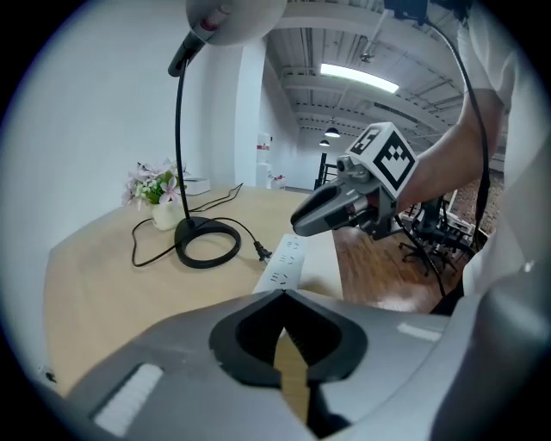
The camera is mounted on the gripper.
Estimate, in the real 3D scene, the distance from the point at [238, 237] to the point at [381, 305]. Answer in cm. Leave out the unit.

141.4

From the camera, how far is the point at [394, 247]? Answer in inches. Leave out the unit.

67.8

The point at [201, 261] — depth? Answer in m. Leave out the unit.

0.220

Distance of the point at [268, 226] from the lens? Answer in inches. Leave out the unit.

14.9

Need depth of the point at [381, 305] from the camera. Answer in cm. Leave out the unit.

88.5

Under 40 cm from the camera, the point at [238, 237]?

Yes

